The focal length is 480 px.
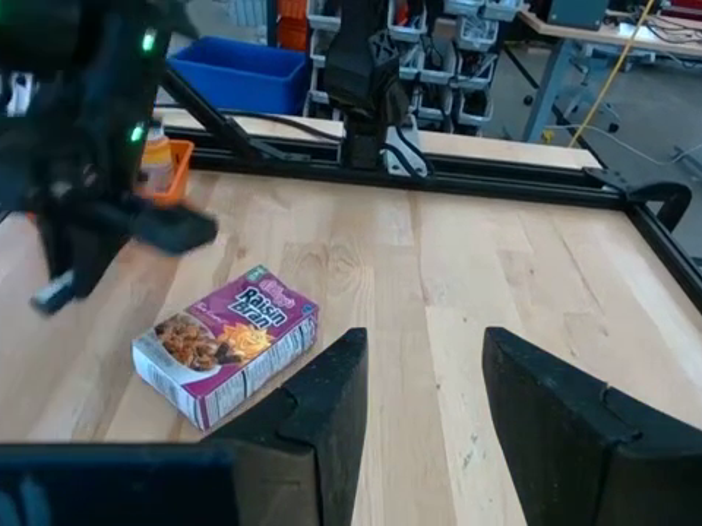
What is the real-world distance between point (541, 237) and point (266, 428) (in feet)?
1.805

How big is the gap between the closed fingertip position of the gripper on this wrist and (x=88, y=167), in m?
0.267

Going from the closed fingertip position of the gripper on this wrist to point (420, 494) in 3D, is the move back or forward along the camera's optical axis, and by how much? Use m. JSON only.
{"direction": "forward", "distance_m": 0.200}

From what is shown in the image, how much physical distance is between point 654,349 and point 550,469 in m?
0.442

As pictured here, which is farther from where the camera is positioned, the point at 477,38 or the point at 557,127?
the point at 557,127

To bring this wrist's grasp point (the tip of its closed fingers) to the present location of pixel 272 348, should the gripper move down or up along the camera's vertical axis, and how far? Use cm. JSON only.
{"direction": "down", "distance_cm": 4.3}

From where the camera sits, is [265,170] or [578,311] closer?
[578,311]

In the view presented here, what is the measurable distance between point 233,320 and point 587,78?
3.498m

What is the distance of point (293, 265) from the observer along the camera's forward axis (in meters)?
0.475

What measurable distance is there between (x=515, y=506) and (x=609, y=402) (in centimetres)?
28.8

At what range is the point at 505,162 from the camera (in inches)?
25.70

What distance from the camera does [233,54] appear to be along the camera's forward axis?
7.261ft

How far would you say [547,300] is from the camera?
0.469 meters

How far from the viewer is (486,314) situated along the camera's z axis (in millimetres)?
444

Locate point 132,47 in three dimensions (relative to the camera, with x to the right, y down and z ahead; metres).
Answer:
(-0.130, -0.129, 0.289)

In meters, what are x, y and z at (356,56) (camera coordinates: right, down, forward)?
(0.006, -0.220, 0.504)

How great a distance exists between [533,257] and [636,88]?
13.528 ft

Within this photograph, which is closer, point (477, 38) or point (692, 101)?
point (477, 38)

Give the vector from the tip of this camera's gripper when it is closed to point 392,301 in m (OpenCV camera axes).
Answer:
(0.023, 0.018, 0.340)

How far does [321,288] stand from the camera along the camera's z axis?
0.454m

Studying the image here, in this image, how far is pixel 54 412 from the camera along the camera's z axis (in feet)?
1.094

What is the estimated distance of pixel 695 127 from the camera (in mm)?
3187

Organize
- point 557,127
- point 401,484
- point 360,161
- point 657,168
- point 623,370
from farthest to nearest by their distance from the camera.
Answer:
point 557,127, point 657,168, point 360,161, point 623,370, point 401,484

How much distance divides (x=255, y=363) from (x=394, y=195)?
0.328 m

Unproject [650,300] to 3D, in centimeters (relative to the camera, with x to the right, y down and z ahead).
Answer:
(31.7, 4.0, 48.2)

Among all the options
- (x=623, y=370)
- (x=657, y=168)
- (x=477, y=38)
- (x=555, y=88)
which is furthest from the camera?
(x=657, y=168)

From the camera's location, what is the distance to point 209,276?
450mm
